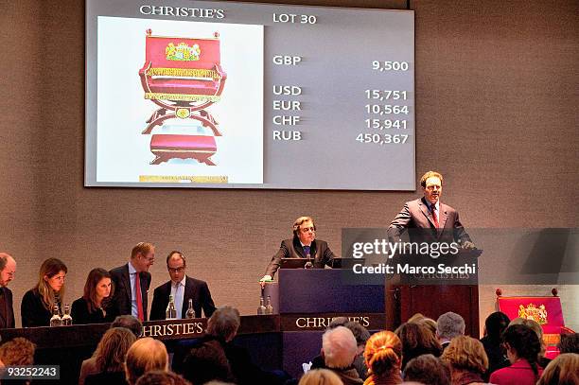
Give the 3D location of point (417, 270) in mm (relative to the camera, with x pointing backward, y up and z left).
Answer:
(-6160, -554, -915)

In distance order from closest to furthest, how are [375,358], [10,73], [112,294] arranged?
[375,358] < [112,294] < [10,73]

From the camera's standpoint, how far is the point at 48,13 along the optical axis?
8445mm

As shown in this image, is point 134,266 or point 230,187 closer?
point 134,266

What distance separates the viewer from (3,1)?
820cm

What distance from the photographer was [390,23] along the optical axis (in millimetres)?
9133

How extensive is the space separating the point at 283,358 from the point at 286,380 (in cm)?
155

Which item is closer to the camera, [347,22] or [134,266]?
[134,266]

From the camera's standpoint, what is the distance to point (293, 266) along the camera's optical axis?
7051mm

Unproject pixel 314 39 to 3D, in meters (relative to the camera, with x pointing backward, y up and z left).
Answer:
(-8.98, 1.60, -0.26)

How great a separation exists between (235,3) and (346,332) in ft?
17.5

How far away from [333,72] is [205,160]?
5.40 feet

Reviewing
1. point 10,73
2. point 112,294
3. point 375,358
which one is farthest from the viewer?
point 10,73

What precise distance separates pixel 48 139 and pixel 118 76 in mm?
917

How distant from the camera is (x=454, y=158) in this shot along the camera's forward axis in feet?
30.6

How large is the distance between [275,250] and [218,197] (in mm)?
807

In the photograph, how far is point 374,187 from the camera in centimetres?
902

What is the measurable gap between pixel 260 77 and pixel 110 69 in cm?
150

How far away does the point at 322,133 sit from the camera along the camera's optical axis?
8.92 meters

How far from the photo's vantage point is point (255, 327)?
6789mm

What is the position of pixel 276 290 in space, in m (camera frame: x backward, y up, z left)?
(-7.16, -0.82, 0.11)

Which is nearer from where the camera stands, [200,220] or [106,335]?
[106,335]

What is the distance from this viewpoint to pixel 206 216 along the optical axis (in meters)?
8.75
